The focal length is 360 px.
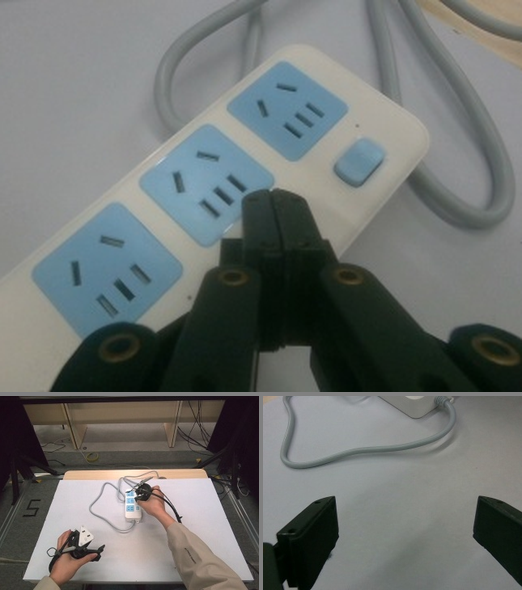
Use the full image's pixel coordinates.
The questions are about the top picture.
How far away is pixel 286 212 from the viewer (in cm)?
8.9

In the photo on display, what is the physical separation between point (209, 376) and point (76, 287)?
0.238 feet

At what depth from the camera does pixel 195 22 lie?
190 mm

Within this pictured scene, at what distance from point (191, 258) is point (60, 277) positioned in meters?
0.039

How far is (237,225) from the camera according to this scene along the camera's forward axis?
11.3 cm

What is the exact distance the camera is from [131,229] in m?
0.110

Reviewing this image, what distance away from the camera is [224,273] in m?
0.072

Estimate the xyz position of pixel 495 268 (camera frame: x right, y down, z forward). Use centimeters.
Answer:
(9.4, 2.9, 14.7)

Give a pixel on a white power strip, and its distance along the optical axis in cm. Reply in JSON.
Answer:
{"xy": [163, 237], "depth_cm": 11.0}

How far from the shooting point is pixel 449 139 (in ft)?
0.556

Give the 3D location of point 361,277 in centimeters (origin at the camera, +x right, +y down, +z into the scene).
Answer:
(2.0, 1.6, 7.1)

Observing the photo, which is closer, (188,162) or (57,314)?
(57,314)

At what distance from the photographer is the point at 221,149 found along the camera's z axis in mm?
124

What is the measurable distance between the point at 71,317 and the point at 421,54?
198 mm

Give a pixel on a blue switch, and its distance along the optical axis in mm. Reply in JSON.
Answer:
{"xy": [359, 162], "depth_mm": 125}

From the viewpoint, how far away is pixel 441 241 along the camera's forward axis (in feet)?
0.492

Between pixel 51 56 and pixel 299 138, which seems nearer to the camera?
pixel 299 138

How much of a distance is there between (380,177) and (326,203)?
0.073ft

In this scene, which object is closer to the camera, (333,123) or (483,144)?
(333,123)
